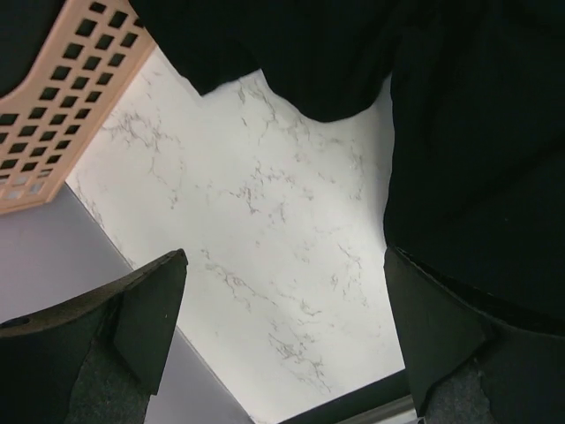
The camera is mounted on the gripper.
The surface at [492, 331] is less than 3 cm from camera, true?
No

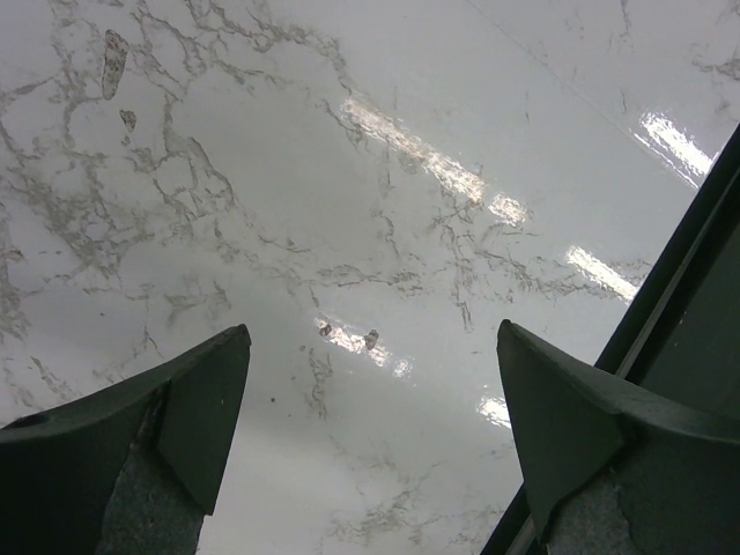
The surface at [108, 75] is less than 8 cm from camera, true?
No

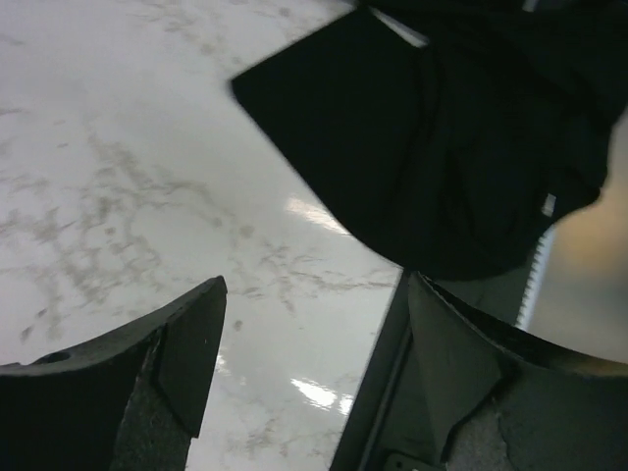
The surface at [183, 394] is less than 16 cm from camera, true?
Yes

